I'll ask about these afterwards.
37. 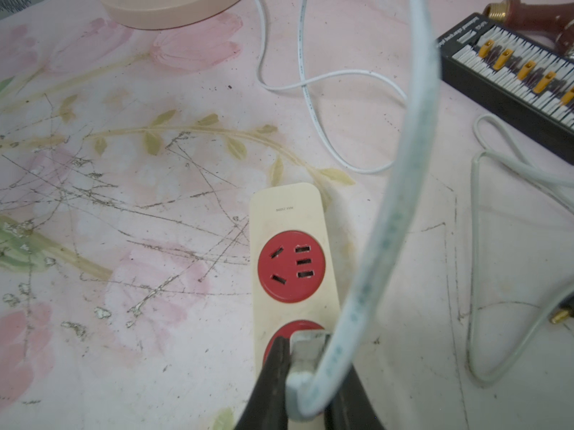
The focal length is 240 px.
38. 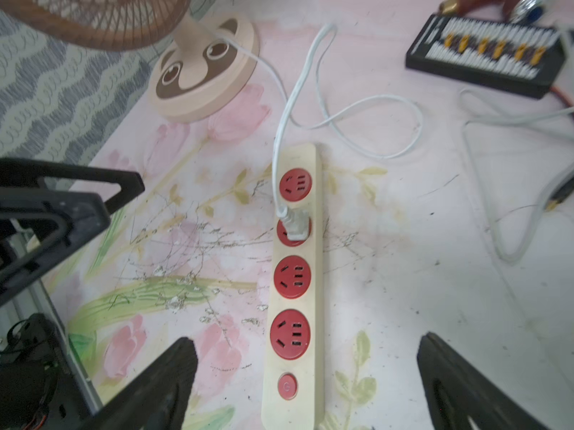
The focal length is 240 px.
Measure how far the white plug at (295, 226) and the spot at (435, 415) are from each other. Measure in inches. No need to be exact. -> distance from the white plug at (295, 226) to the spot at (435, 415) is roughly 6 inches
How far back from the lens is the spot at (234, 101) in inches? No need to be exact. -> The spot at (234, 101) sits 15 inches from the camera.
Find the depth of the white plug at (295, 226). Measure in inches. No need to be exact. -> From the viewpoint of this photo, the white plug at (295, 226) is 9 inches away.
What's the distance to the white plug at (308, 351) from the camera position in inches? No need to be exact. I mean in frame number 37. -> The camera sees the white plug at (308, 351) at a depth of 3 inches.
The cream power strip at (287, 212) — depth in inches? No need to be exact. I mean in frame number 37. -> Looking through the camera, the cream power strip at (287, 212) is about 6 inches away.
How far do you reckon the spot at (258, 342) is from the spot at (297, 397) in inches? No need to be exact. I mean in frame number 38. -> A string stretched from the spot at (258, 342) to the spot at (297, 397) would measure 3 inches.
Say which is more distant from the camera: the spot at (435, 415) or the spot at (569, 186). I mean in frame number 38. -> Of the spot at (435, 415) and the spot at (569, 186), the one farther from the camera is the spot at (569, 186).
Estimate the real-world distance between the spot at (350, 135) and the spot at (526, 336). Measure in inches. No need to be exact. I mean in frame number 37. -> Between the spot at (350, 135) and the spot at (526, 336), the distance is 6 inches.
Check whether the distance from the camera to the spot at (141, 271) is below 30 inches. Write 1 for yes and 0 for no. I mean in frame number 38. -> 1
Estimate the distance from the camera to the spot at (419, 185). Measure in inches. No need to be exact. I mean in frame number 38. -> The spot at (419, 185) appears at a camera distance of 9 inches.
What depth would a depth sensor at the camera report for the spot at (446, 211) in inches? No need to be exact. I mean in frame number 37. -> The spot at (446, 211) sits 6 inches from the camera.
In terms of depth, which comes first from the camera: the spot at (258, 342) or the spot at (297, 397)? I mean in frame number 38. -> Between the spot at (258, 342) and the spot at (297, 397), the lens is nearest to the spot at (297, 397).
